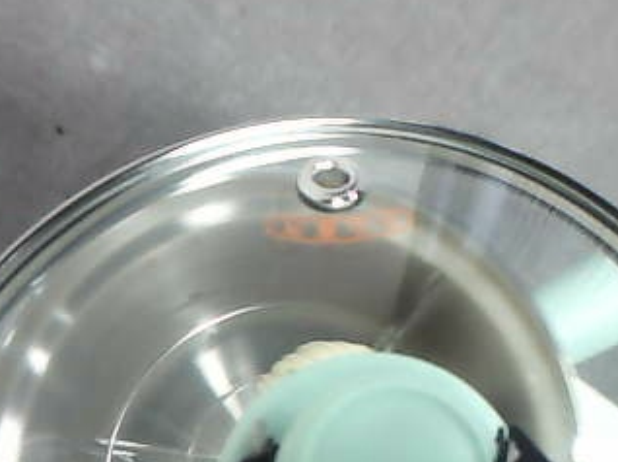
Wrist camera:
distance from camera to pixel (131, 329):
18.2 centimetres
pixel (523, 33) depth (from camera):
43.6 centimetres
depth reading for pixel (150, 268):
17.5 centimetres
